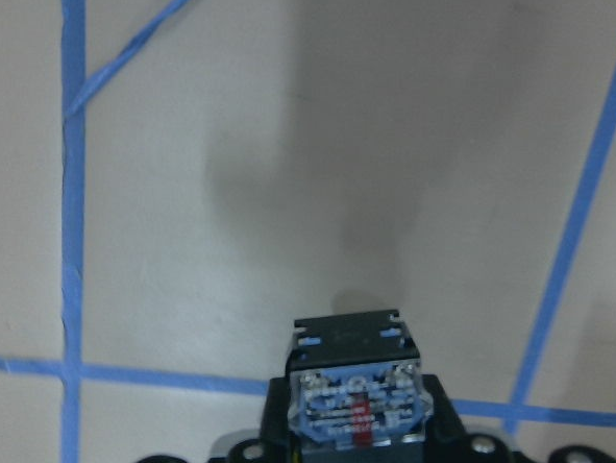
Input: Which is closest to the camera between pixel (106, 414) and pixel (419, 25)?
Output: pixel (419, 25)
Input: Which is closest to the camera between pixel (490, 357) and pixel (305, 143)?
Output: pixel (305, 143)
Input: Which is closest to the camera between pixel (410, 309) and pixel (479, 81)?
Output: pixel (479, 81)
